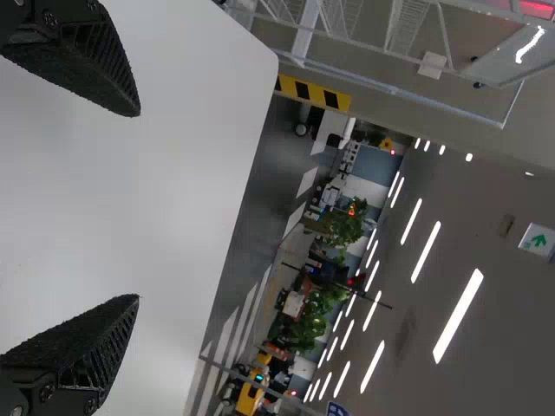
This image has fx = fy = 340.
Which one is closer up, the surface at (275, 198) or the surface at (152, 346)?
The surface at (152, 346).
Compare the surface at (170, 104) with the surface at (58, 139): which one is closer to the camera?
The surface at (58, 139).
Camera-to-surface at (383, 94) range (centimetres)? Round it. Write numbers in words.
One hundred ninety-six centimetres.
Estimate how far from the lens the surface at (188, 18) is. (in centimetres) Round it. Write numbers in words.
Thirty centimetres.
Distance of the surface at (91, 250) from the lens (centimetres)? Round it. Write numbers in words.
Twenty-nine centimetres.
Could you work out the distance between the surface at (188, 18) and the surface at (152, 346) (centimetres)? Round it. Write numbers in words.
Forty-four centimetres.
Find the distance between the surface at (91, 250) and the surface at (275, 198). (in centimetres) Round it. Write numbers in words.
Four hundred eighty centimetres.
